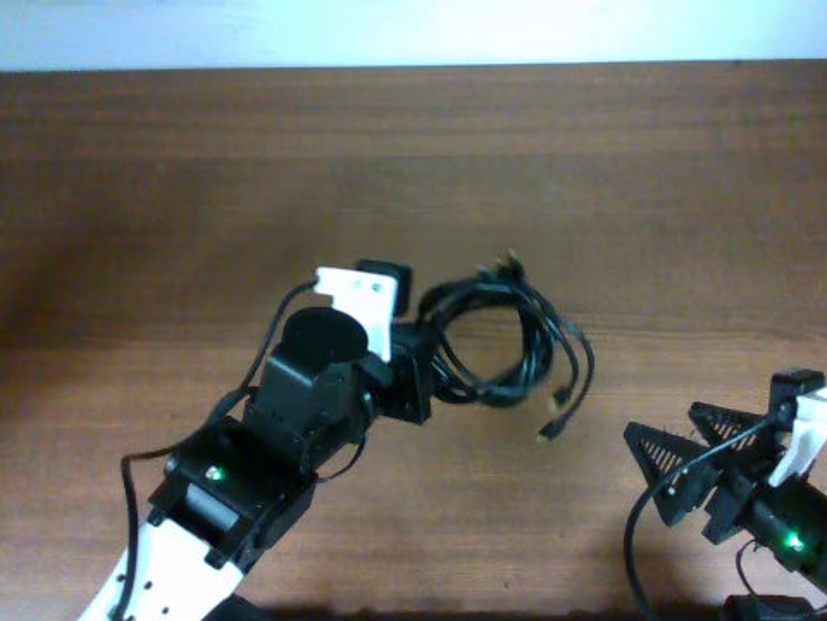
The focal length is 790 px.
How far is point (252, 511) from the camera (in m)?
0.486
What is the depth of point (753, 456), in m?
0.571
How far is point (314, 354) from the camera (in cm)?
49.9
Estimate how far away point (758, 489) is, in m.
0.563
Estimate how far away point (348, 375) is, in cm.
51.3
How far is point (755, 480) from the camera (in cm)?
54.7
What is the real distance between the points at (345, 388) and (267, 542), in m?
0.109
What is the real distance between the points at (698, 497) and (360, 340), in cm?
26.2
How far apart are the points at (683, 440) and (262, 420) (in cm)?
30.3
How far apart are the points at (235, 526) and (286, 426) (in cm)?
7.0
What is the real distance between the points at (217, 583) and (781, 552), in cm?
38.9
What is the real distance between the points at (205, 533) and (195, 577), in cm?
2.5
